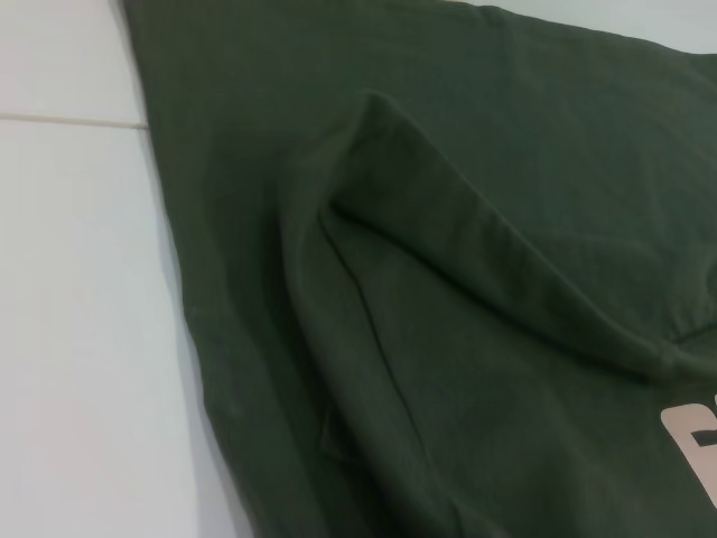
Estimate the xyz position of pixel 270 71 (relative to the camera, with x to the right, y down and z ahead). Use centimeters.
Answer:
(-3.8, -9.7, 32.9)

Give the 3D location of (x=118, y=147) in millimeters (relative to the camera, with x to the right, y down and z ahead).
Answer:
(-90, -49, 267)

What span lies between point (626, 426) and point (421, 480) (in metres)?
0.11

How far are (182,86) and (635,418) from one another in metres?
0.24

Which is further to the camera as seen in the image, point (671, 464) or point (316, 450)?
point (671, 464)

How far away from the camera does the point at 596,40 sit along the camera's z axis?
49.5 cm

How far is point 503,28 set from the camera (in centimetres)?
45.0

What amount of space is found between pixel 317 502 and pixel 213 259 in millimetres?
93

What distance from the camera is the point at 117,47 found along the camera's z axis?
30.1 centimetres

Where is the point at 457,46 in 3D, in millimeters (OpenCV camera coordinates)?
(64, -136, 413)

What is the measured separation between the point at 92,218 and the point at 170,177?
36 millimetres

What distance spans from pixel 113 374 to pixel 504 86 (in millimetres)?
290

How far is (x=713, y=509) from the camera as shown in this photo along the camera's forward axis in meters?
0.27

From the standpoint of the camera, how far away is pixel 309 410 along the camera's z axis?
0.22m

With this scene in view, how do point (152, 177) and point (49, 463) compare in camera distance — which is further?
point (152, 177)

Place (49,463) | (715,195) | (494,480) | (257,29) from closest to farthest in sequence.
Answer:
(49,463), (494,480), (257,29), (715,195)

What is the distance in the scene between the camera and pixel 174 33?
0.32 m

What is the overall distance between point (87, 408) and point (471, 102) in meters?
0.27

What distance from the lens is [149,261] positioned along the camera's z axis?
24.0 centimetres

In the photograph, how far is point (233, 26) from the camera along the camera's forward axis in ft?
1.11

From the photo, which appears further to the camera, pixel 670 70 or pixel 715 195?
pixel 670 70

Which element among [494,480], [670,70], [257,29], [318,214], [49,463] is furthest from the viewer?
[670,70]

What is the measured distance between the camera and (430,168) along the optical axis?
0.910ft
